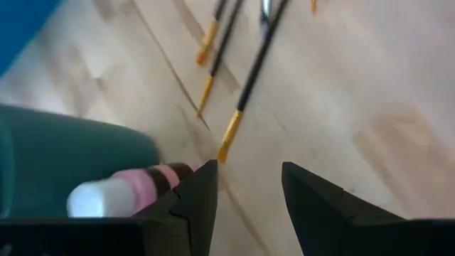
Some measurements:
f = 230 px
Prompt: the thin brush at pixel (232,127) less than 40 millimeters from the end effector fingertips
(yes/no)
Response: No.

